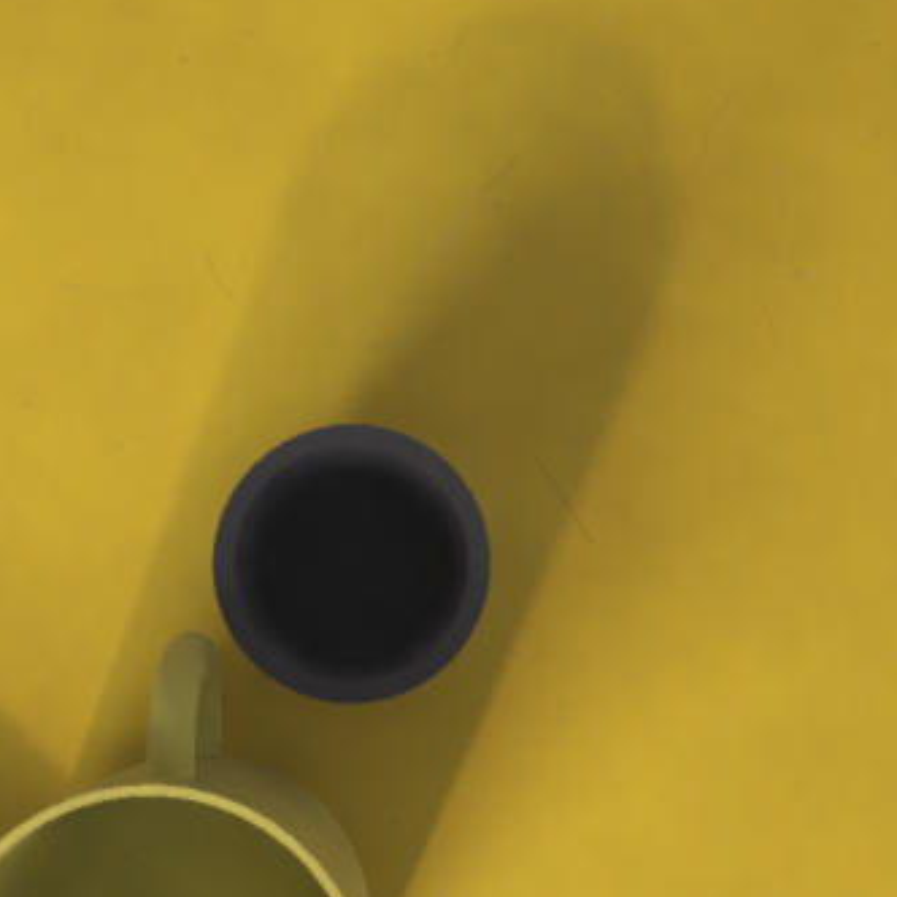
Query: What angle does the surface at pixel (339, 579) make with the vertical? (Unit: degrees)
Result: 90
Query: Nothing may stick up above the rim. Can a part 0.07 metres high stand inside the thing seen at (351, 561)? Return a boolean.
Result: false
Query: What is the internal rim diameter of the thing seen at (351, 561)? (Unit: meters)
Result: 0.05
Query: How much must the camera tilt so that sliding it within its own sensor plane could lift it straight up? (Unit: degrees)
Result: 82
